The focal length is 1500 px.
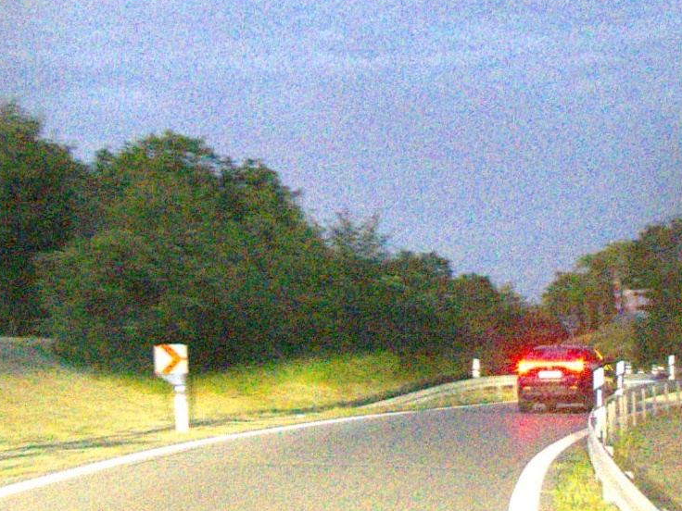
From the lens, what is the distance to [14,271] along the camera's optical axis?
4655cm

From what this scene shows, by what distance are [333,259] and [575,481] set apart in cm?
3841

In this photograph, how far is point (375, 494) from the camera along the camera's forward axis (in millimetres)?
16657

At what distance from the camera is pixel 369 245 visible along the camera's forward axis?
65.8 m

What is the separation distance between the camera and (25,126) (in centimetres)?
4674

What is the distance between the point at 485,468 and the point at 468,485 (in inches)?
86.0

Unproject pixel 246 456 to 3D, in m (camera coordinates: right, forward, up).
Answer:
(-1.43, 22.51, -2.91)

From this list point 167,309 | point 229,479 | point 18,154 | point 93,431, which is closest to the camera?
point 229,479

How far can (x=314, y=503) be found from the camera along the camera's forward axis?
15.7 meters

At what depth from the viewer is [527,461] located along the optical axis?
22264 mm

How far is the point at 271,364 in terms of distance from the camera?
4094 centimetres

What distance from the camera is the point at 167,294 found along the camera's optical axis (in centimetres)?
3701

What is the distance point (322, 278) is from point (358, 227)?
41.9ft

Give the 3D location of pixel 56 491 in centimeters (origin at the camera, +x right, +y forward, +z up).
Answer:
(-319, 1652, -251)

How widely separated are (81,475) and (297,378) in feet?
90.4

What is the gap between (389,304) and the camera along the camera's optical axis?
2175 inches

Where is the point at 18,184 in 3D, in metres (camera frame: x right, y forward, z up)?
(-9.86, 45.58, 2.07)

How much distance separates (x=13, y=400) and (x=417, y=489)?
14438mm

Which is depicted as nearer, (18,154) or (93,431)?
(93,431)

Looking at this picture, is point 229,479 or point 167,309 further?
point 167,309

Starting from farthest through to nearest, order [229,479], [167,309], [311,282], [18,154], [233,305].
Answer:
[311,282], [18,154], [233,305], [167,309], [229,479]

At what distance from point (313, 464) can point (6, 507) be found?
22.8 feet

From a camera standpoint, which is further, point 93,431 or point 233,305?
point 233,305
